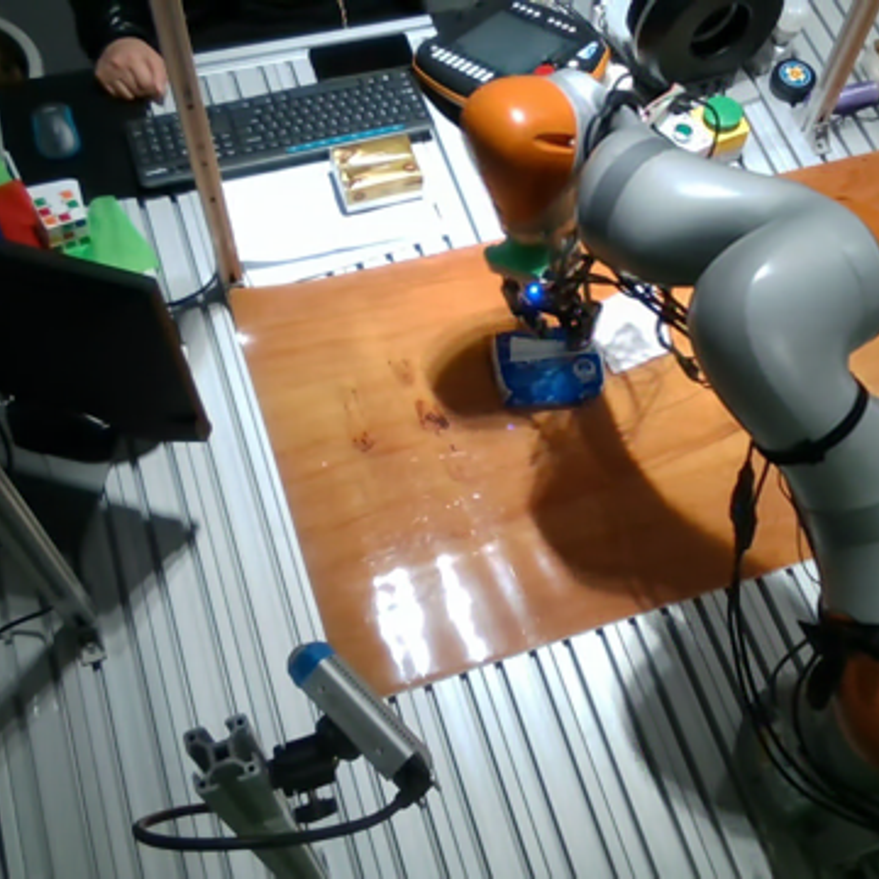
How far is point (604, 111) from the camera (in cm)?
118.4
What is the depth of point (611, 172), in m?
1.043
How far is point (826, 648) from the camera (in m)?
0.990
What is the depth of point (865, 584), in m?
0.950
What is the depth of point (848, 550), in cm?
95.6
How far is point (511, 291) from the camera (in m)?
1.451
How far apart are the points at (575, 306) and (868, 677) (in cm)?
63.7
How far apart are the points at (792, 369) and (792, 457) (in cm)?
8.9
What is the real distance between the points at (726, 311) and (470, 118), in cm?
41.7
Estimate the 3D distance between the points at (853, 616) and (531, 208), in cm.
55.7
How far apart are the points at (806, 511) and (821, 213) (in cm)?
25.8
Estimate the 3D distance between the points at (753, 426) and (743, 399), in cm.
3.4
